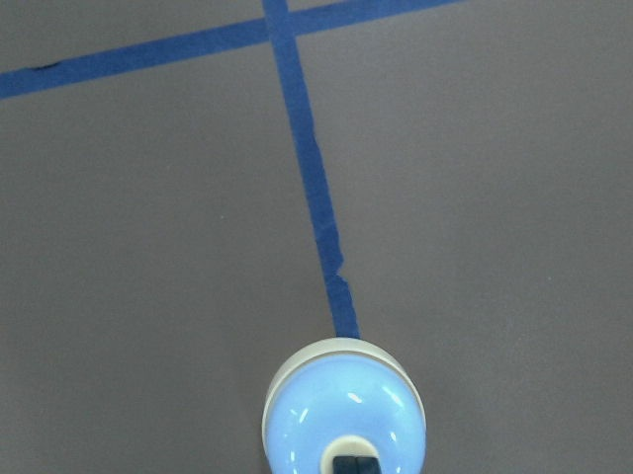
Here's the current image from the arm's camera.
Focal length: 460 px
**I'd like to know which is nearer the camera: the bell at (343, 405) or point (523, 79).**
The closer one is the bell at (343, 405).

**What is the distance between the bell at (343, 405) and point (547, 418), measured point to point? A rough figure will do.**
~0.10m

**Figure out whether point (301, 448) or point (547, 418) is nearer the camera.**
Point (301, 448).

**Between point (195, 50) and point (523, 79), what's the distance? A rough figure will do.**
I get 0.14m.

